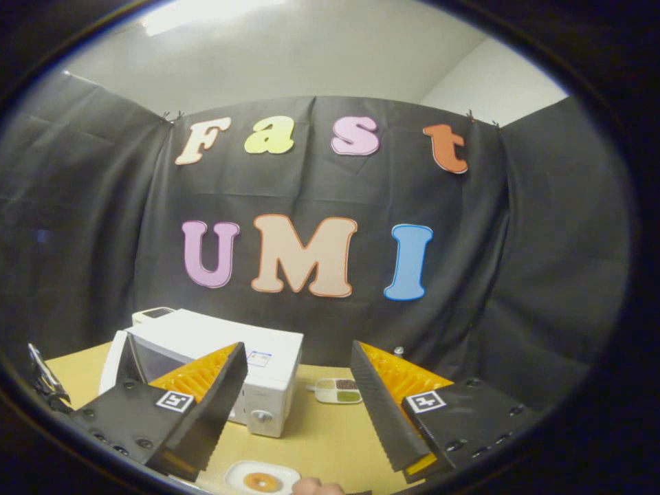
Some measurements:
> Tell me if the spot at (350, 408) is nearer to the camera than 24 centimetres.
No.
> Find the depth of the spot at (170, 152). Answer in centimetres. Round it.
Around 82 centimetres.
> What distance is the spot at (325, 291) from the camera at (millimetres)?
Close to 769 millimetres.
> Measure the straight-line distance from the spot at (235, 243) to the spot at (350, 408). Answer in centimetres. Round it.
roughly 78 centimetres
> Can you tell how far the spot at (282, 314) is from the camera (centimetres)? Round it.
I'd estimate 78 centimetres.
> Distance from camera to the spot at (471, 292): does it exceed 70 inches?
No.
